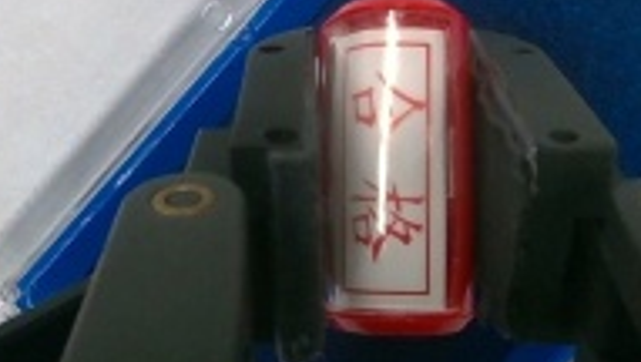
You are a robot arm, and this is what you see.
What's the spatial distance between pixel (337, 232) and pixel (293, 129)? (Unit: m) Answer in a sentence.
Measured in 3D, the distance from pixel (337, 232) to pixel (293, 129) is 0.021 m.
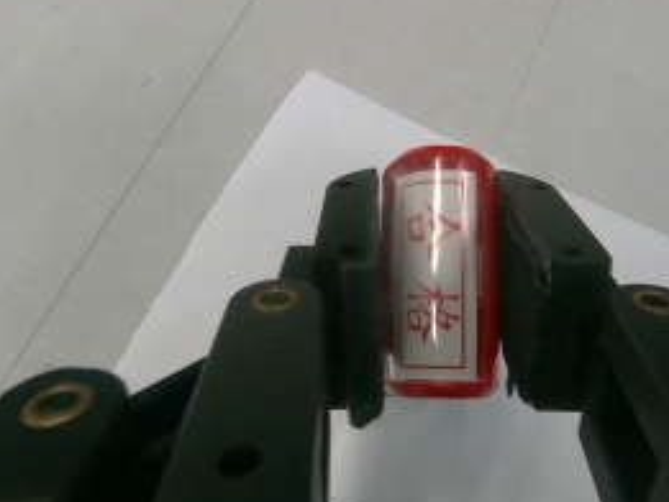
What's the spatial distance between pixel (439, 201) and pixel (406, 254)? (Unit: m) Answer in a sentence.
Measured in 3D, the distance from pixel (439, 201) to pixel (406, 254) is 0.012 m.
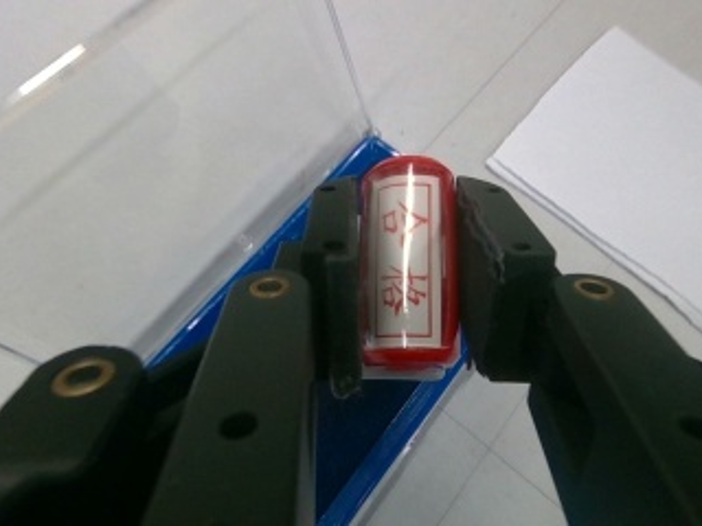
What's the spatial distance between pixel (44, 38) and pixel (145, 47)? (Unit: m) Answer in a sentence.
Measured in 3D, the distance from pixel (44, 38) to pixel (145, 47) is 0.047 m.
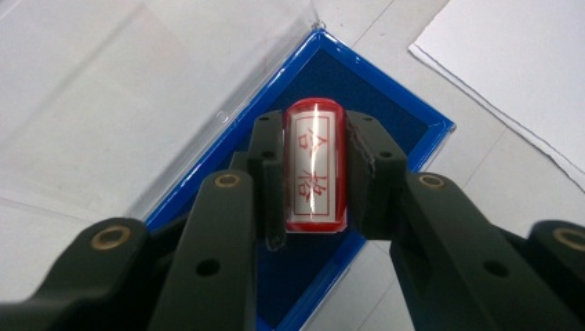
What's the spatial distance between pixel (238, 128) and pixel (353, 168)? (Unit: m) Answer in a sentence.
Measured in 3D, the distance from pixel (238, 128) to pixel (353, 168) is 0.066 m.
